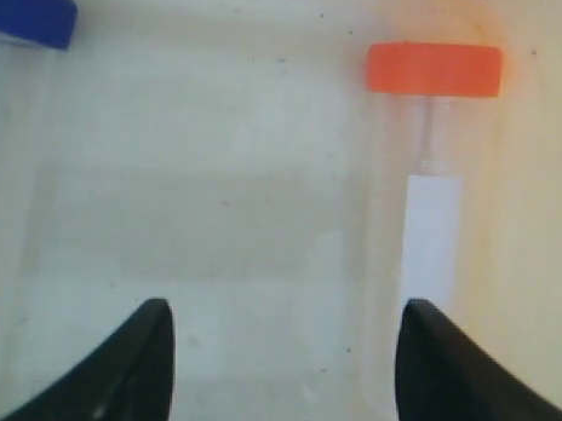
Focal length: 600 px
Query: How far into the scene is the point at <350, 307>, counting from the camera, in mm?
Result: 179
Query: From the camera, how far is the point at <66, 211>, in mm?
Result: 165
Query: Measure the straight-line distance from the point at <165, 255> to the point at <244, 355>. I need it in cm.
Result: 3.8
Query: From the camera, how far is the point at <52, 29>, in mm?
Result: 137
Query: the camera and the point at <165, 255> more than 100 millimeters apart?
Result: Yes.
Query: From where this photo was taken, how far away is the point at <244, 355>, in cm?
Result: 17.8
